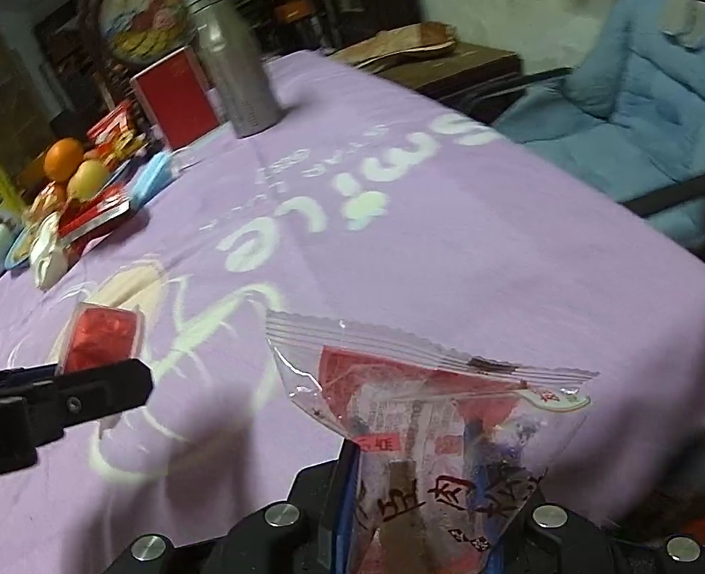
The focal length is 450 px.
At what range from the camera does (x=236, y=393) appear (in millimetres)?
234

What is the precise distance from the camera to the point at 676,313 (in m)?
0.163

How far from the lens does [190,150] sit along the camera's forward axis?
620mm

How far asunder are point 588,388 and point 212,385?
0.197 metres

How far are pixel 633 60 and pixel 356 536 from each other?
896mm

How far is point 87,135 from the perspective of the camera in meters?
0.695

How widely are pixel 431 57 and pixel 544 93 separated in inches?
26.44

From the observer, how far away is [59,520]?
0.692 ft

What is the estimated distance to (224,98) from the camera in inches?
20.57

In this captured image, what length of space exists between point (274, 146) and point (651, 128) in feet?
2.190

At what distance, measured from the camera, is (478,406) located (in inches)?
3.45

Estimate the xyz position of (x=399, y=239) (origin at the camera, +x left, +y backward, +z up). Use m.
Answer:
(-0.029, -0.275, 0.030)

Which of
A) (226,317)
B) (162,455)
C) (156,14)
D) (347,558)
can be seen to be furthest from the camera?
(156,14)

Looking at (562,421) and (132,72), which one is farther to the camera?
(132,72)

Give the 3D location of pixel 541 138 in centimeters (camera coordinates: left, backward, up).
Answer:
(-38.5, -84.2, 32.0)

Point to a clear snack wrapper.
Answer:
(431,443)

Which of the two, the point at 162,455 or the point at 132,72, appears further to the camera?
the point at 132,72

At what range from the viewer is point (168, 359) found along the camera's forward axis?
278mm
